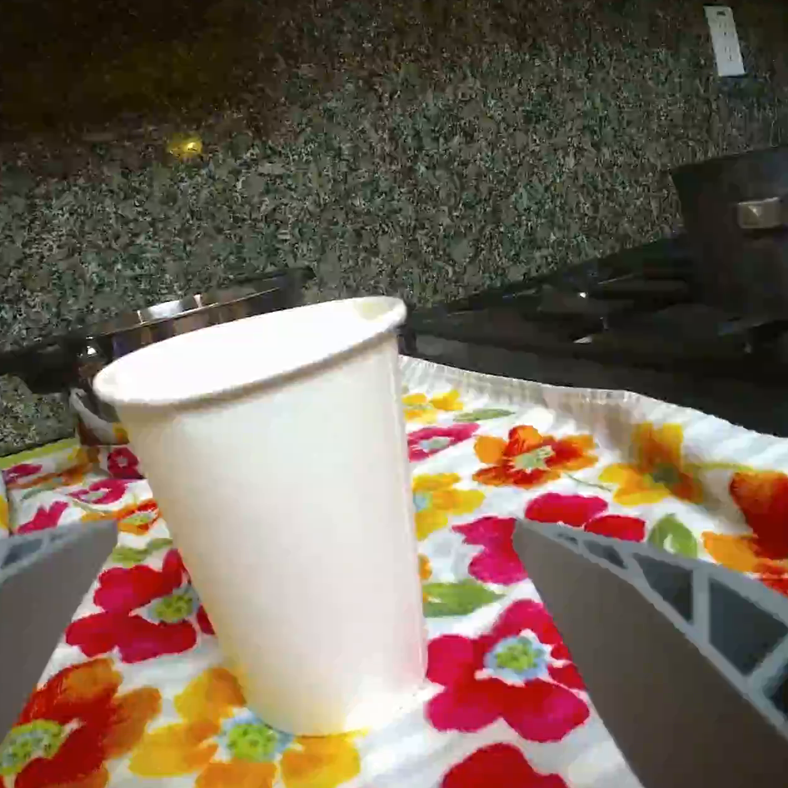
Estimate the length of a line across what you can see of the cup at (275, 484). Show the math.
True size ≈ 12.0 cm
Opposite edges: (244, 319), (322, 733)
Size in the image = sqrt((322 - 244)^2 + (733 - 319)^2) = 421 px
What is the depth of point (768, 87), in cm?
90.0
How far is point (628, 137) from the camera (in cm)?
80.3
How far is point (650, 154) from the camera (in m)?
0.82
